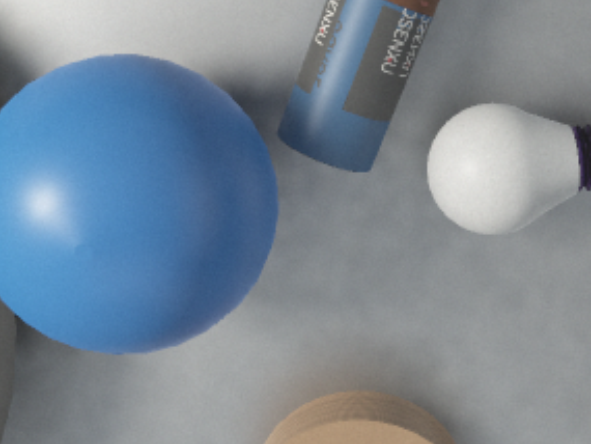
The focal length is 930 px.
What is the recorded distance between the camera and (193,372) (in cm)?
22.3

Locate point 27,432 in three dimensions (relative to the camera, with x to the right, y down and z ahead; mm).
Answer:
(-64, 50, 231)

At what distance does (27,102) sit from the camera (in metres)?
0.164

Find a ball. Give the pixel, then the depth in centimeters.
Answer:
[123,204], 15.3 centimeters

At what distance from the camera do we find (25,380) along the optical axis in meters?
0.227

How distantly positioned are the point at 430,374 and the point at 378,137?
0.207 ft

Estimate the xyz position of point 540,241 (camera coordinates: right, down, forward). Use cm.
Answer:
(5.5, 0.4, 20.6)

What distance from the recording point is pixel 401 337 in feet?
0.707

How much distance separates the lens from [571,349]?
21.3 cm

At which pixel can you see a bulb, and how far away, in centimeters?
(525, 164), 17.5 centimeters

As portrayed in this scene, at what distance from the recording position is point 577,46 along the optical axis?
0.193 metres

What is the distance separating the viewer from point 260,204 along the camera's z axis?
0.554 ft

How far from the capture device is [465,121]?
0.595ft
